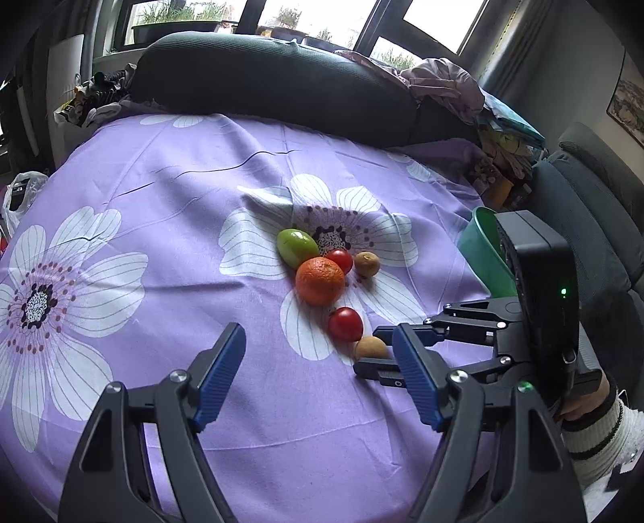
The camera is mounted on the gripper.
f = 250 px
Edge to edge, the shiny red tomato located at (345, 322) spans 3 cm.
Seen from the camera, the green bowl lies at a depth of 27 cm.
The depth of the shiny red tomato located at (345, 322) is 19 cm.
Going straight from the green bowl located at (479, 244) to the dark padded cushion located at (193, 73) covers 64 cm.
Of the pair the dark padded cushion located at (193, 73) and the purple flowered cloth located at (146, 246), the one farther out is the dark padded cushion.
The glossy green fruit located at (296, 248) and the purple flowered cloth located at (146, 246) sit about 14 cm from each other.
